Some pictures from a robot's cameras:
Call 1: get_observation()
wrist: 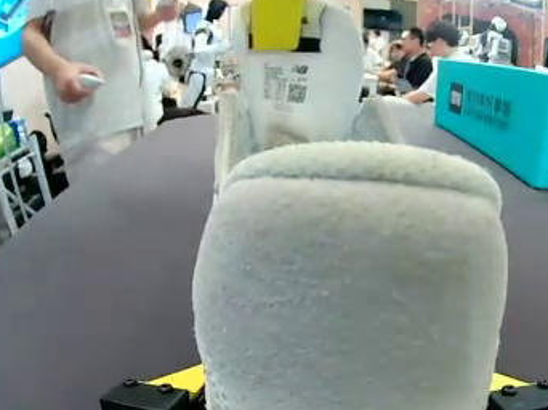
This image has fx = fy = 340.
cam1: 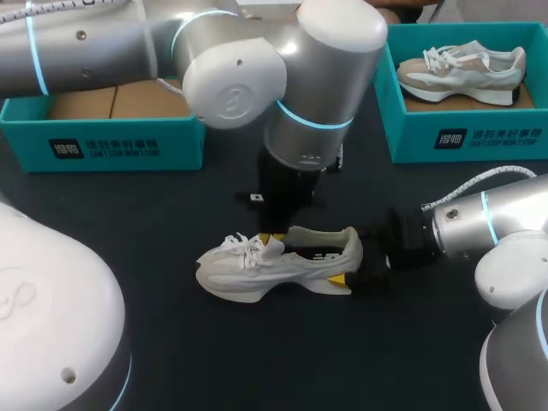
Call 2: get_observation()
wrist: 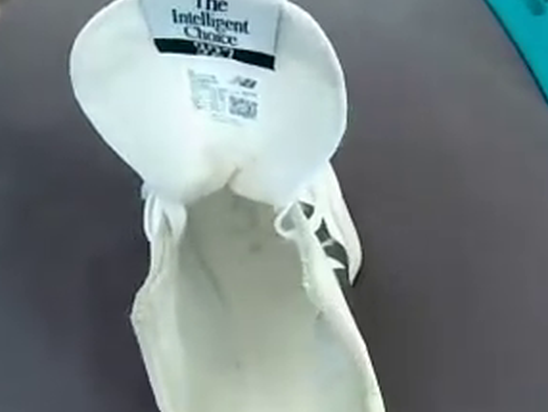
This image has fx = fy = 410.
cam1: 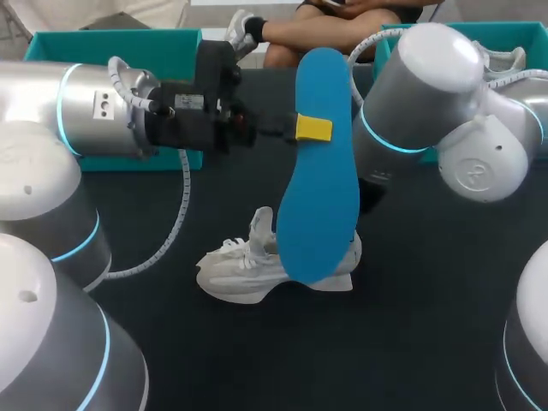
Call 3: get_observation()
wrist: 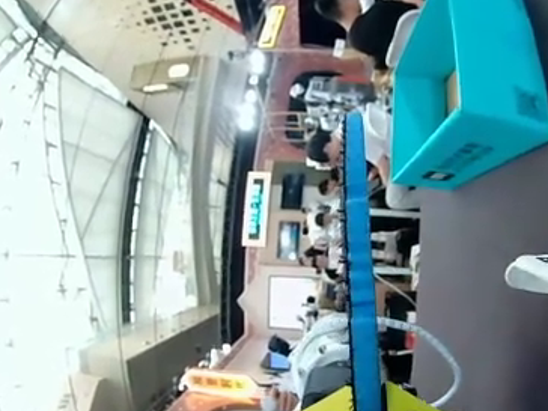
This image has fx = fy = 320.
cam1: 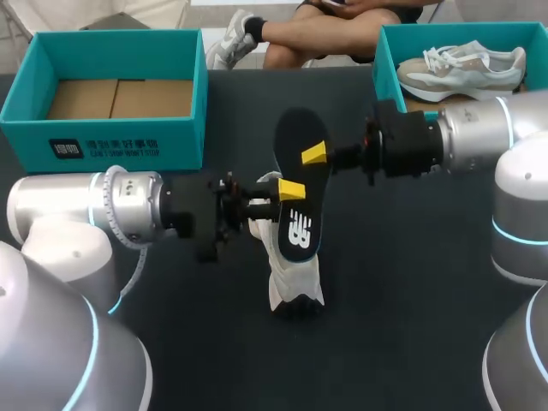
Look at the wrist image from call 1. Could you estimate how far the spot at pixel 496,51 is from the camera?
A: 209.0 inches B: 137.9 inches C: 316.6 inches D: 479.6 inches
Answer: B
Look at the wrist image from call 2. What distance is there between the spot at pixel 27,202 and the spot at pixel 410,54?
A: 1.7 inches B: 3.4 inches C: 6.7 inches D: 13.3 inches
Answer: D
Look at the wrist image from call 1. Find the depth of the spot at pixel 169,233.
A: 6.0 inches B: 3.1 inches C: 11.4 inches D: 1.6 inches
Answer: C
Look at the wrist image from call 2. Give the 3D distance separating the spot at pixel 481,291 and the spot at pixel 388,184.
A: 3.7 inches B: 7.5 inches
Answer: A
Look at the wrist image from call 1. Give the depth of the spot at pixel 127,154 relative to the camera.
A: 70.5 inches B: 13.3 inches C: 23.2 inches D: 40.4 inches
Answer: C
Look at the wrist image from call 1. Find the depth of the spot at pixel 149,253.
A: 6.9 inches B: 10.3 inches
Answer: B
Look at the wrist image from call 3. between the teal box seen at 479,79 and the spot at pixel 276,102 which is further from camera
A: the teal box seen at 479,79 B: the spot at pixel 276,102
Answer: B
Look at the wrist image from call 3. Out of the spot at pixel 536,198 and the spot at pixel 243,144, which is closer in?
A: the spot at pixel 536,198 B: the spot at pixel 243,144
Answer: A
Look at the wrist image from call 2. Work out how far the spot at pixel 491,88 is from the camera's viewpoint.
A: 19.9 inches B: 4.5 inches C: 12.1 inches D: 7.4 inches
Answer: C
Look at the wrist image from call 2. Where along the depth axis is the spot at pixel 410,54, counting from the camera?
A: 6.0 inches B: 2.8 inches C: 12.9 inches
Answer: C
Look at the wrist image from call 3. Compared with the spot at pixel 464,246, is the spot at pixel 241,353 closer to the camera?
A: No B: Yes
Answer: A
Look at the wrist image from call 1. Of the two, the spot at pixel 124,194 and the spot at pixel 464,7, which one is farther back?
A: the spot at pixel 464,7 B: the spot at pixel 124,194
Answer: A
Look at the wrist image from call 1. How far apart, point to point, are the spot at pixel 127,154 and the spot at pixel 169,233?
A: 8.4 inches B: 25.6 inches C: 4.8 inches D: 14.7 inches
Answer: D
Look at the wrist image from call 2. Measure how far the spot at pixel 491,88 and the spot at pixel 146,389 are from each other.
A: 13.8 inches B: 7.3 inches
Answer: A
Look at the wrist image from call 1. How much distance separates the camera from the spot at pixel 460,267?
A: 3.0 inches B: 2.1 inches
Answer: B
